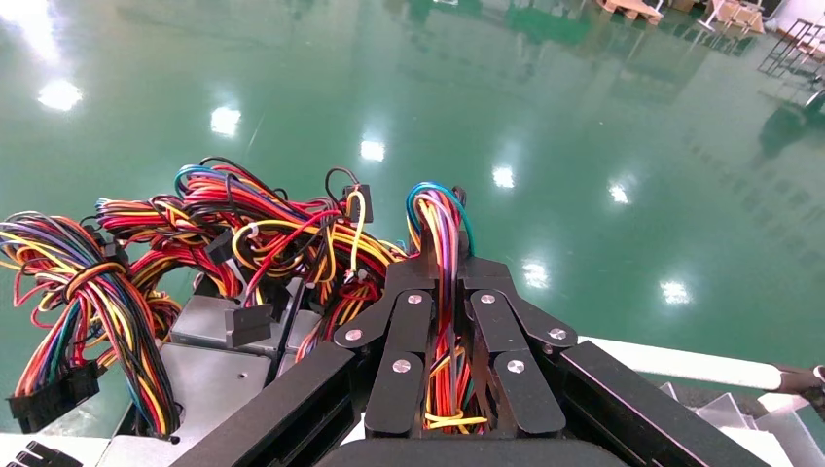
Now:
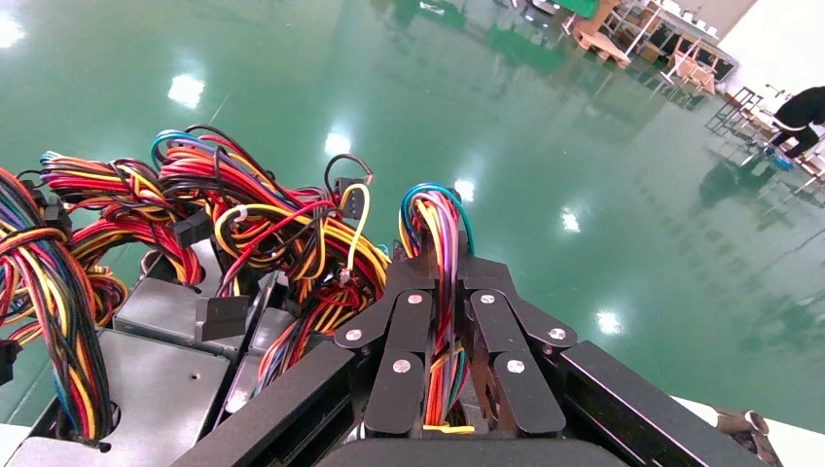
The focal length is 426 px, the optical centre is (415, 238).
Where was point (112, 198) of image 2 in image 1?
[154, 231]
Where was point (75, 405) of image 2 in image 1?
[147, 407]
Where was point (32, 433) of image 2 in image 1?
[118, 432]
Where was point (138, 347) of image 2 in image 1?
[193, 355]
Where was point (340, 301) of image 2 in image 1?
[361, 296]
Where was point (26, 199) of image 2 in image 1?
[89, 241]
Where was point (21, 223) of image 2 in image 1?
[87, 261]
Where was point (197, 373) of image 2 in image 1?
[244, 372]
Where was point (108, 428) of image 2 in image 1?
[176, 424]
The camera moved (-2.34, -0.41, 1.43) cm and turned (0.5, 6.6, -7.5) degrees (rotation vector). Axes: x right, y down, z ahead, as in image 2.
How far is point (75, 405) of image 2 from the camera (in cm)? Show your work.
In image 1: (147, 407)
Lens distortion: small
Corrected for the turn = (147, 407) rotated by (-0.5, -6.6, 7.5) degrees = (49, 383)
Disparity in x = 49 - 75 = -26 px
Pixels from centre = 49 - 415 = -366 px
Depth = (focal length * move right - pixels from centre * move ahead) / disparity = (426 * (-2.34) - (-366) * 1.43) / (-26) = (-996.84 - (-523.38)) / (-26) = -473.46 / (-26) = 18.2 cm
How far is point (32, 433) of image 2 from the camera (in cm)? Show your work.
In image 1: (118, 432)
Lens distortion: small
Corrected for the turn = (118, 432) rotated by (-0.5, -6.6, 7.5) degrees = (10, 408)
Disparity in y = 408 - 433 = -25 px
Pixels from centre = 408 - 238 = 170 px
Depth = (focal length * move down - pixels from centre * move ahead) / disparity = (426 * (-0.41) - 170 * 1.43) / (-25) = (-174.66 - 243.1) / (-25) = -417.76 / (-25) = 16.7 cm
